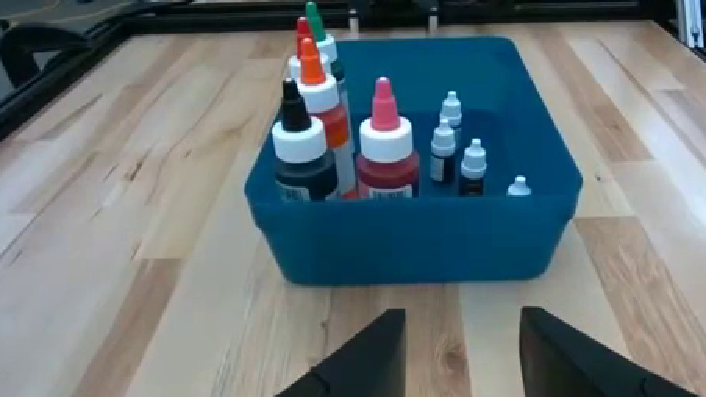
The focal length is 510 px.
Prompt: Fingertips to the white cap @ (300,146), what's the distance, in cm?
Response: 18.4 cm.

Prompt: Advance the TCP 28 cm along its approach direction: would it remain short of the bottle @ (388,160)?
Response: Nope.

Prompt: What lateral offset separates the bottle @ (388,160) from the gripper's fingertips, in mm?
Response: Left: 28 mm.

